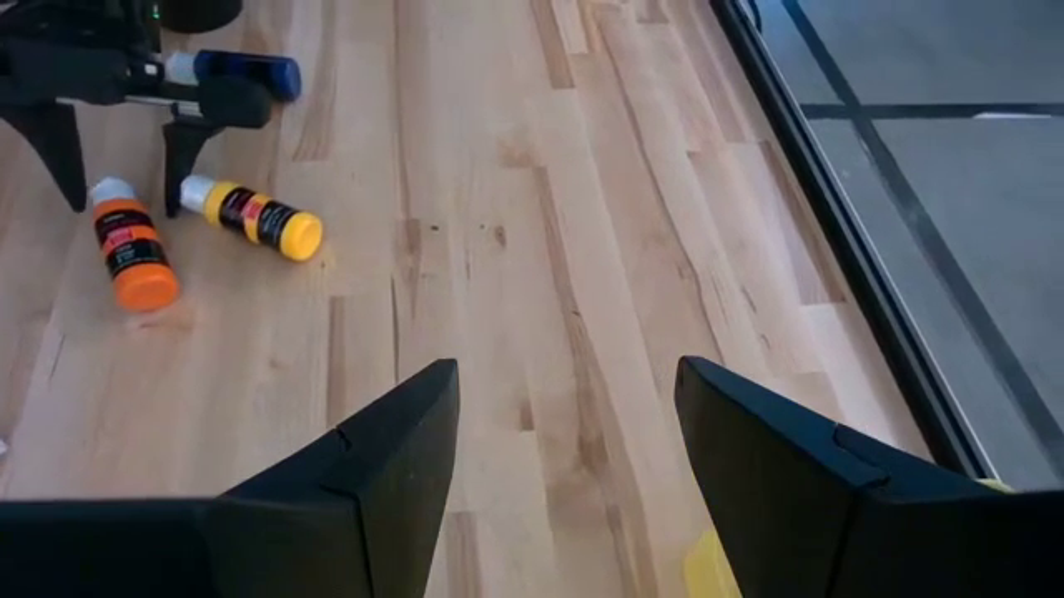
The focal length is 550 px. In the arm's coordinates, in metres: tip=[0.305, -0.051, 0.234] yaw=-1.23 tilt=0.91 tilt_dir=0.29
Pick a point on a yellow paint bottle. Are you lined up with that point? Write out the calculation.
Yellow paint bottle: pixel (241, 210)
Spot straight below the gripper: (523, 544)
Gap right in the picture ≈ -0.198 m
Gap up in the picture ≈ 0.204 m
Picture right, in the arm's axes = (cos(yaw), sin(yaw)) = (cos(-1.23), sin(-1.23)) = (0.334, -0.942)
Picture up, in the arm's axes = (-sin(yaw), cos(yaw)) = (0.942, 0.334)
Move = gap right × picture right + gap up × picture up = -0.198 × (0.334, -0.942) + 0.204 × (0.942, 0.334) = (0.126, 0.255) m
Goal = tip + move = (0.305, -0.051) + (0.126, 0.255) = (0.431, 0.204) m
Length of the move = √(0.126² + 0.255²) = 0.284 m
Lined up (within 0.02 m)? 0.284 ≥ 0.02, so no
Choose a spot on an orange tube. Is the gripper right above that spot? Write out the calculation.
Orange tube: pixel (127, 235)
Spot straight below the gripper: (523, 544)
Gap right in the picture ≈ -0.265 m
Gap up in the picture ≈ 0.178 m
Picture right, in the arm's axes = (cos(yaw), sin(yaw)) = (cos(-1.23), sin(-1.23)) = (0.334, -0.942)
Picture up, in the arm's axes = (-sin(yaw), cos(yaw)) = (0.942, 0.334)
Move = gap right × picture right + gap up × picture up = -0.265 × (0.334, -0.942) + 0.178 × (0.942, 0.334) = (0.079, 0.309) m
Goal = tip + move = (0.305, -0.051) + (0.079, 0.309) = (0.384, 0.258) m
Length of the move = √(0.079² + 0.309²) = 0.319 m
Lined up (within 0.02 m)? 0.319 ≥ 0.02, so no
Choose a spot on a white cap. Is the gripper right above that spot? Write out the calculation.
White cap: pixel (112, 188)
Spot straight below the gripper: (523, 544)
Gap right in the picture ≈ -0.290 m
Gap up in the picture ≈ 0.217 m
Picture right, in the arm's axes = (cos(yaw), sin(yaw)) = (cos(-1.23), sin(-1.23)) = (0.334, -0.942)
Picture up, in the arm's axes = (-sin(yaw), cos(yaw)) = (0.942, 0.334)
Move = gap right × picture right + gap up × picture up = -0.290 × (0.334, -0.942) + 0.217 × (0.942, 0.334) = (0.108, 0.346) m
Goal = tip + move = (0.305, -0.051) + (0.108, 0.346) = (0.413, 0.295) m
Length of the move = √(0.108² + 0.346²) = 0.362 m
Lined up (within 0.02 m)? 0.362 ≥ 0.02, so no
